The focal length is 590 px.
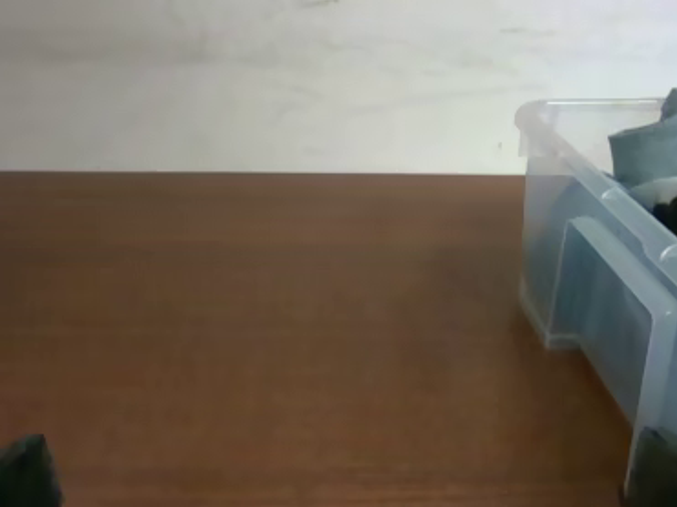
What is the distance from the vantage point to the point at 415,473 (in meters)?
0.299

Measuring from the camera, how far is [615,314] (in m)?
0.307

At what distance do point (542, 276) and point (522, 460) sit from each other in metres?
0.123

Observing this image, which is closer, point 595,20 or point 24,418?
point 24,418

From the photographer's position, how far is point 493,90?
0.582 metres

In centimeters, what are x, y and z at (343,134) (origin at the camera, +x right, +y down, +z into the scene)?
(0.6, -12.2, 61.0)

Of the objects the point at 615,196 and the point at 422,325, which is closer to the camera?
the point at 615,196

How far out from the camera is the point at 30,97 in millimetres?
610

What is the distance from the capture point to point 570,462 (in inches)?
11.92

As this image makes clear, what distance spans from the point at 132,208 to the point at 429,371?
0.340 metres

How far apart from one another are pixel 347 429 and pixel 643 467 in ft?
0.810

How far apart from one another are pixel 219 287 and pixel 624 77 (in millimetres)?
436

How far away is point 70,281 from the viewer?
1.501 feet

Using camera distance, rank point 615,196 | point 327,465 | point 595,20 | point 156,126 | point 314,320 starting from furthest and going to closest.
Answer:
1. point 156,126
2. point 595,20
3. point 314,320
4. point 327,465
5. point 615,196

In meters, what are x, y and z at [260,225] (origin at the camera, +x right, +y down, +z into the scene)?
(-0.069, -0.025, 0.530)

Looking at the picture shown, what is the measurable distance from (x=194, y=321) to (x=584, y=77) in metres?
0.435

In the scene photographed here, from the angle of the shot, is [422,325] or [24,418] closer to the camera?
[24,418]

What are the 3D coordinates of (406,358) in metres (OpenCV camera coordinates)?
(0.043, 0.066, 0.374)

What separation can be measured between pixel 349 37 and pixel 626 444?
16.70 inches

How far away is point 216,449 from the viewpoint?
0.314 metres

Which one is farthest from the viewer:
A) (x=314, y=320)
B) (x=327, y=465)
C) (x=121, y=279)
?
(x=121, y=279)

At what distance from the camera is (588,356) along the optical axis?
0.364 meters

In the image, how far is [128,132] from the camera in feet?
2.034
